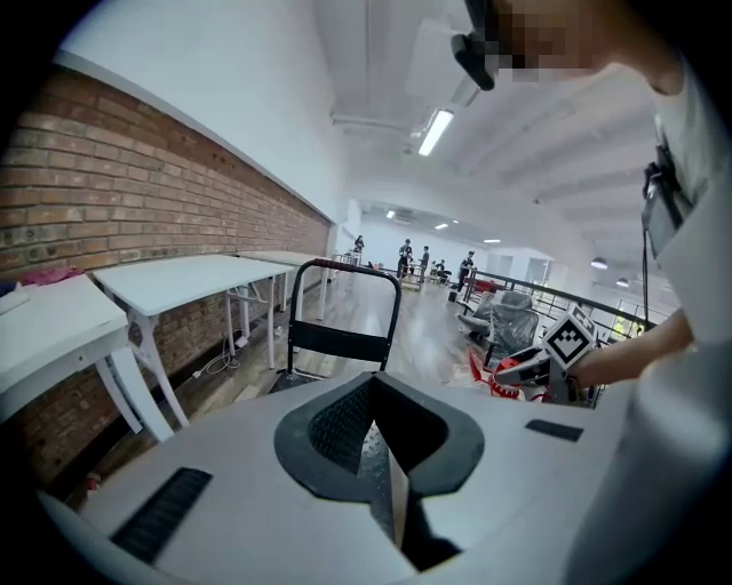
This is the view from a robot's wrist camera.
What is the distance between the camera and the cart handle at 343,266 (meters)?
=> about 0.785 meters
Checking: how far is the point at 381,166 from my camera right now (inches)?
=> about 134.9 inches
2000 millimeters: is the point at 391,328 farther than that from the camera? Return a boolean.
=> false
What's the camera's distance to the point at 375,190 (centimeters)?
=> about 356.1 centimeters
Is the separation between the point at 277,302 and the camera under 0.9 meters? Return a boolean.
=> false
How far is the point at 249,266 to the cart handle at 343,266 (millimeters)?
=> about 483 millimeters
